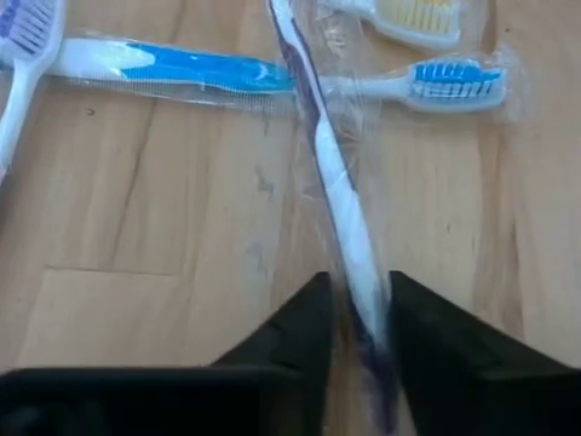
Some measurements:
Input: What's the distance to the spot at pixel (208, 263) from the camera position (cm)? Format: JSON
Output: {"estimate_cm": 11.1}
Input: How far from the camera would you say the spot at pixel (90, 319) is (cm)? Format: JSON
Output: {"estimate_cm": 11.4}
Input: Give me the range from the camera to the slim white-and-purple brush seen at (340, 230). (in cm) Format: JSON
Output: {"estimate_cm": 10.2}
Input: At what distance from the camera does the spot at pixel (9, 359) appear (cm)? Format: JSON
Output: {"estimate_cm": 11.3}
